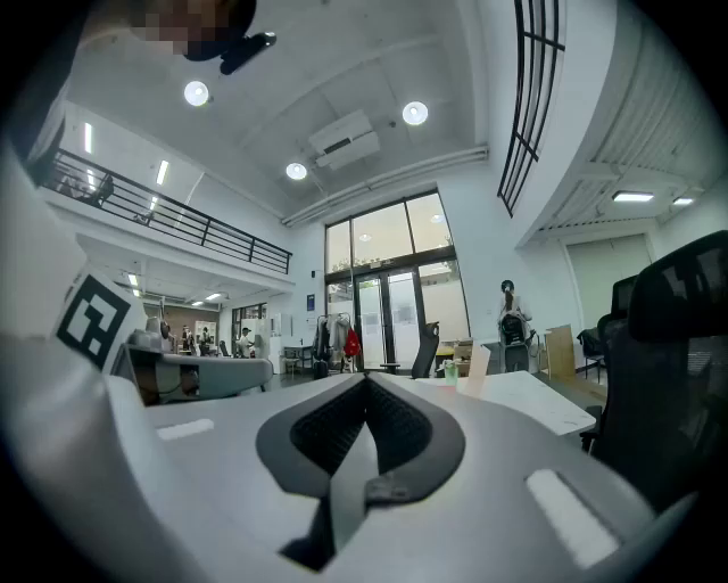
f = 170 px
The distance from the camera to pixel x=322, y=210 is 4.54 m.
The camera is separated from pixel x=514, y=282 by 2.59 m.
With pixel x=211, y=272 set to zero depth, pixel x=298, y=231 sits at 2.35 m.
